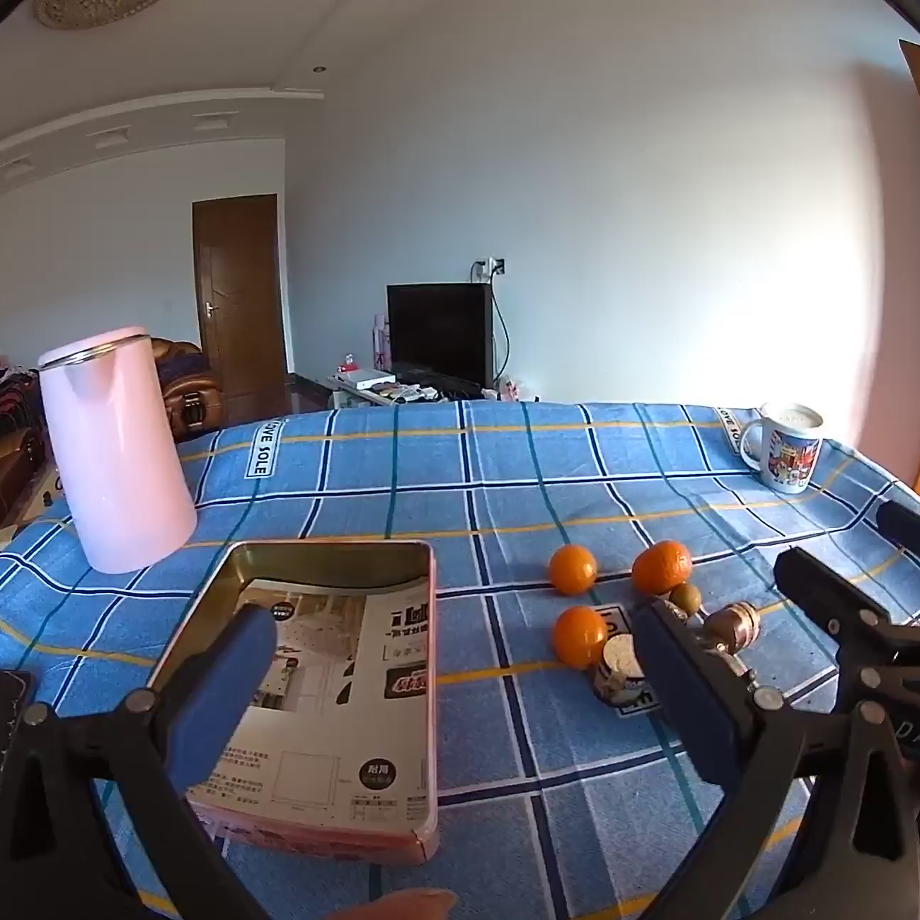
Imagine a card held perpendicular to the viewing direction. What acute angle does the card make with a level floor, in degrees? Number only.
66

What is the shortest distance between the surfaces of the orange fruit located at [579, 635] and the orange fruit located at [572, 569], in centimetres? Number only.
4.3

